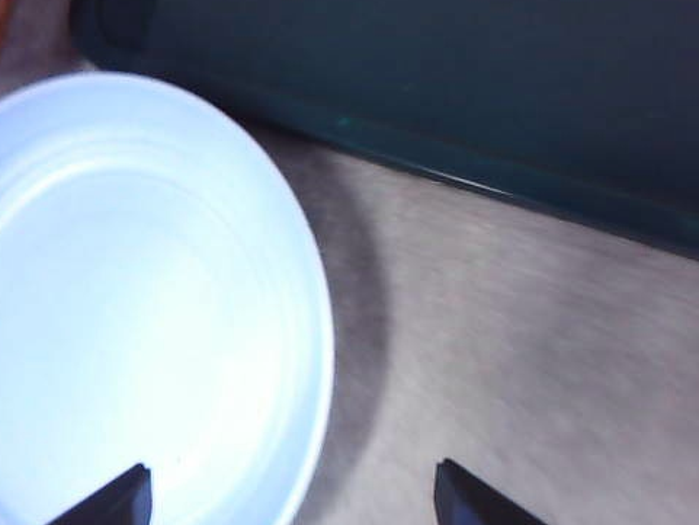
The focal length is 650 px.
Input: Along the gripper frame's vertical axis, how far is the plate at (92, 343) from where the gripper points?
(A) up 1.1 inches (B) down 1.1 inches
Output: B
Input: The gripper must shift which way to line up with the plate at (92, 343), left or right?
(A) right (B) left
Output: B
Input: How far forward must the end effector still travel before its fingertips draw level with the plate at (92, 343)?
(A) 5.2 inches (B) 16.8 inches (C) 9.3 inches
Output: A
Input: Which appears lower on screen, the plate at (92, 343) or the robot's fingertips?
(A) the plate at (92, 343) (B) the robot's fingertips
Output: B
